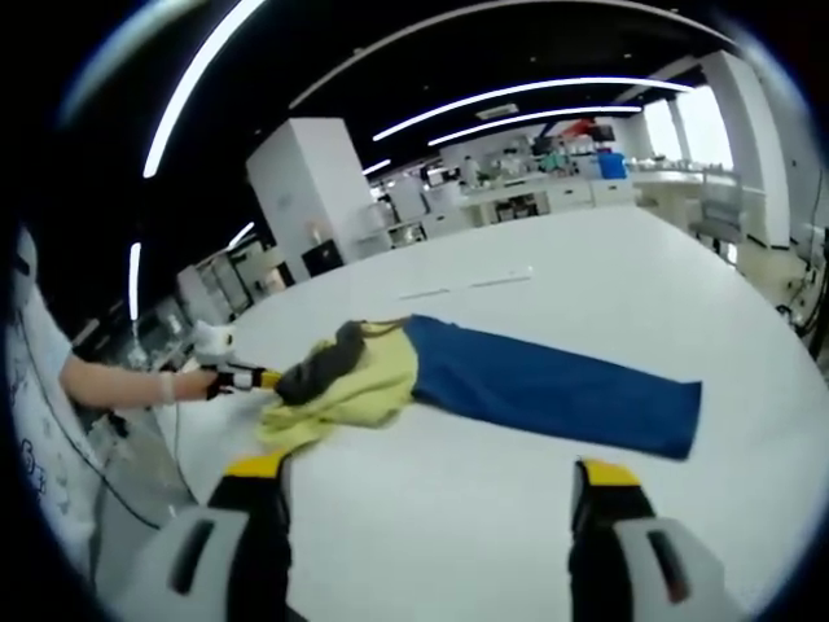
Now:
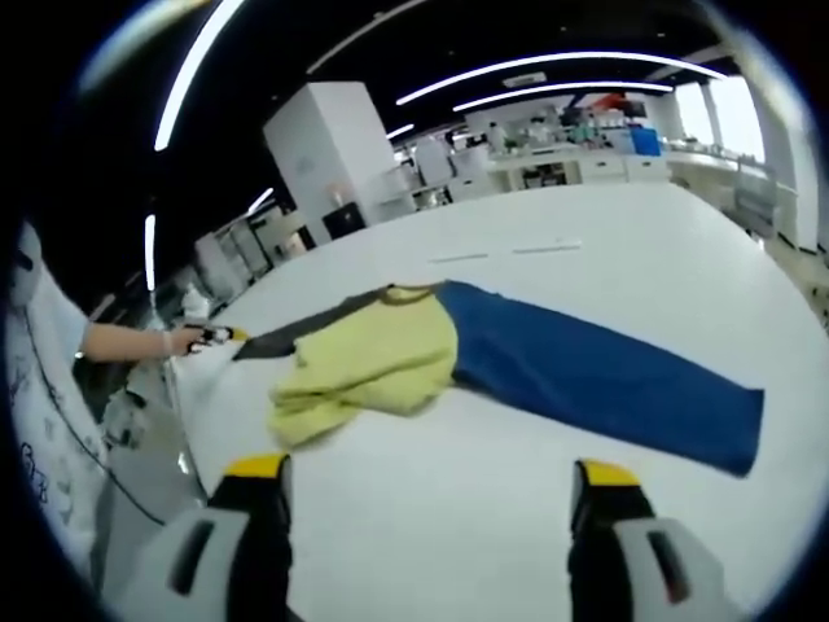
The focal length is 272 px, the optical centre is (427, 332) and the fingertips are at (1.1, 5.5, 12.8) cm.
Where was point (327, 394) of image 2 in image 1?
[308, 413]
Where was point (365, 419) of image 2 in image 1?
[342, 432]
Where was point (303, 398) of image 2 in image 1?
[287, 417]
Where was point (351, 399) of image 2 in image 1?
[327, 417]
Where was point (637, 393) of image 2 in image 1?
[579, 398]
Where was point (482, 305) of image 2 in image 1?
[441, 335]
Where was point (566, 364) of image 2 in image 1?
[510, 379]
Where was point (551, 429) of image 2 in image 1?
[502, 435]
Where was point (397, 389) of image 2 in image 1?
[365, 407]
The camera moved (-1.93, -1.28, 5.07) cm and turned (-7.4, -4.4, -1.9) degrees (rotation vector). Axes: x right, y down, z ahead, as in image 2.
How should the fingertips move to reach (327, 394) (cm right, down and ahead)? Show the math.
In image 1: (308, 413)
Lens distortion: too large to triangulate
Estimated depth ≈ 29.2 cm
Right of the camera ≈ -11.6 cm
Down from the camera ≈ 7.1 cm
From the fingertips = (right, down, depth) - fingertips = (-11.6, 7.1, 29.2) - (1.1, 5.5, 12.8) = (-12.7, 1.6, 16.4) cm
Between the fingers? no
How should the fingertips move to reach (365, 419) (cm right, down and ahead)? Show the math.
In image 1: (342, 432)
Lens distortion: too large to triangulate
Estimated depth ≈ 27.0 cm
Right of the camera ≈ -6.5 cm
Down from the camera ≈ 9.1 cm
From the fingertips = (right, down, depth) - fingertips = (-6.5, 9.1, 27.0) - (1.1, 5.5, 12.8) = (-7.6, 3.6, 14.2) cm
Between the fingers? no
